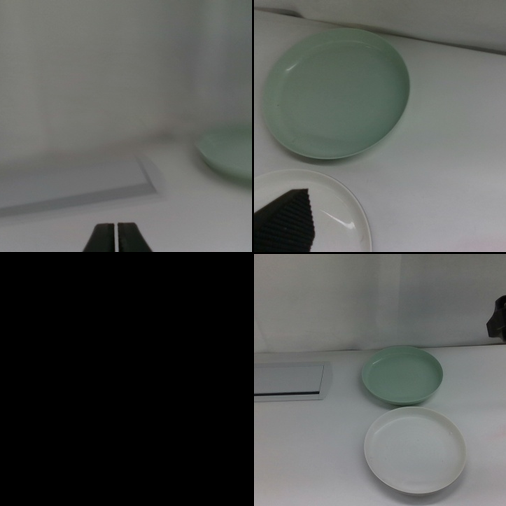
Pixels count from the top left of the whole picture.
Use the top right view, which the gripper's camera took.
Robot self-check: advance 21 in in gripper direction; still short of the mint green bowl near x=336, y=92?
no
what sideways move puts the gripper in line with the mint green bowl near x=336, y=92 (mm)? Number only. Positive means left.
130
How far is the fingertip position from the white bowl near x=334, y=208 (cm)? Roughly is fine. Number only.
28
